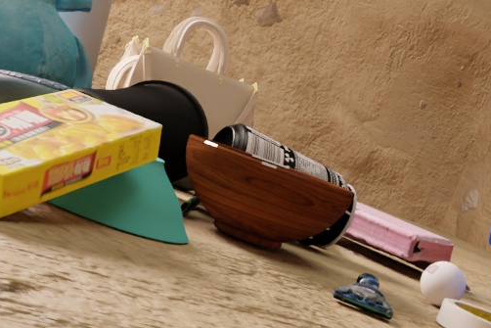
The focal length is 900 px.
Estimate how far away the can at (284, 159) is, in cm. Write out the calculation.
Opposite edges: (233, 124), (334, 244)
True span across the line of sight ≈ 15.5 cm
Apparent span = √((334 - 233)² + (244 - 124)²) = 157 px
Depth = focal length · true span / apparent span = 900 · 15.5 / 157 = 88.9 cm
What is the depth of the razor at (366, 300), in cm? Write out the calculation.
Opposite edges: (334, 291), (393, 315)
True span across the line of sight ≈ 4.7 cm
Apparent span = √((393 - 334)² + (315 - 291)²) = 64 px
Depth = focal length · true span / apparent span = 900 · 4.7 / 64 = 66.1 cm
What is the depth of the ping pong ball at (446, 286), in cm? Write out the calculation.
Opposite edges: (419, 284), (466, 284)
True span across the line of sight ≈ 4.3 cm
Apparent span = 466 - 419 = 47 px
Depth = focal length · true span / apparent span = 900 · 4.3 / 47 = 82.3 cm
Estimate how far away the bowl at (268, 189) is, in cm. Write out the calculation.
Opposite edges: (185, 152), (350, 210)
True span across the line of sight ≈ 14.8 cm
Apparent span = √((350 - 185)² + (210 - 152)²) = 175 px
Depth = focal length · true span / apparent span = 900 · 14.8 / 175 = 76.1 cm
